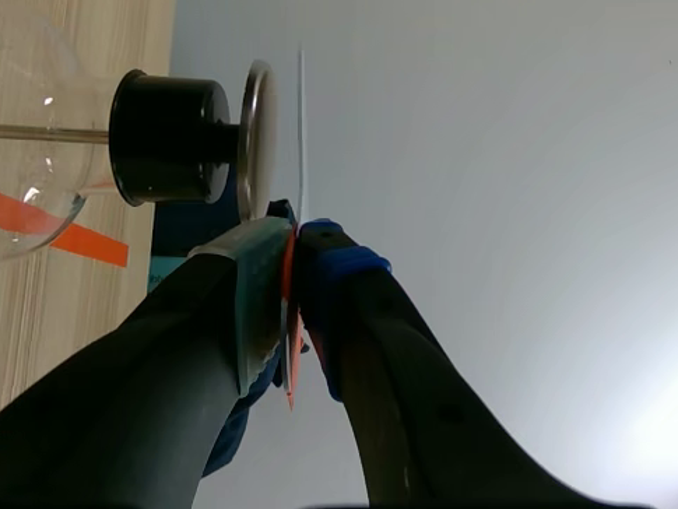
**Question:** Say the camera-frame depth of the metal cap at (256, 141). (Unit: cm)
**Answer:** Around 15.5 cm.

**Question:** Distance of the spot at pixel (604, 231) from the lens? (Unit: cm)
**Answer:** Somewhere near 108.6 cm.

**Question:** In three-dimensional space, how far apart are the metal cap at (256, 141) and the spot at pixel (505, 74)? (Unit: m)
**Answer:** It comes to 0.855 m.

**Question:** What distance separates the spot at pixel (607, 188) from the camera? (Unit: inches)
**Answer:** It's roughly 40.5 in from the lens.

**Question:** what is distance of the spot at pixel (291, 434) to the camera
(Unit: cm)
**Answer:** It's roughly 160.1 cm from the lens.

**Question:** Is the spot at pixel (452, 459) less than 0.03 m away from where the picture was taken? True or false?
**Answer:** false

